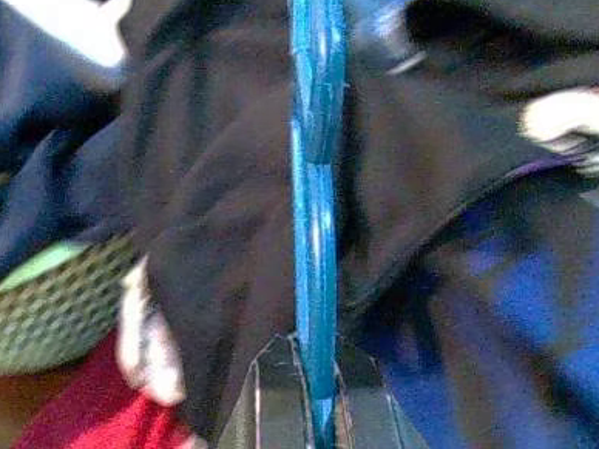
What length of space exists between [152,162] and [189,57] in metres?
0.043

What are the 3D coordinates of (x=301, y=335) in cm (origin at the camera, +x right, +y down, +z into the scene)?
(0.0, 1.6, 8.7)

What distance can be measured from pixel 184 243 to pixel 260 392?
10.3 centimetres

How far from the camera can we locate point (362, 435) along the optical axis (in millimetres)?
79

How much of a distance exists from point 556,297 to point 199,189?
97 millimetres

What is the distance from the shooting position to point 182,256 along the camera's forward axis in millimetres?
181

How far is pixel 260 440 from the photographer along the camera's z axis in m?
0.076

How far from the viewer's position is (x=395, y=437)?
3.13 inches

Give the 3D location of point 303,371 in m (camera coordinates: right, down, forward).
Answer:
(0.000, 0.021, 0.089)

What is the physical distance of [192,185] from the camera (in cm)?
18.2

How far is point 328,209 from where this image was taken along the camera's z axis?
0.088m

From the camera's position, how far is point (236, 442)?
77mm

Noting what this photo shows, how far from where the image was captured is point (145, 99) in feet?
0.772

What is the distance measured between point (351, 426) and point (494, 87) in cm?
14.0

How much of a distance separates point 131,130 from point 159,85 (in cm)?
2.0

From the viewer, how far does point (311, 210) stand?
88 millimetres

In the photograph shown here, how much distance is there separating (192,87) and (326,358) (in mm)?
169

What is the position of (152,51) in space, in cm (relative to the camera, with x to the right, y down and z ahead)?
(-5.6, -6.5, 23.6)
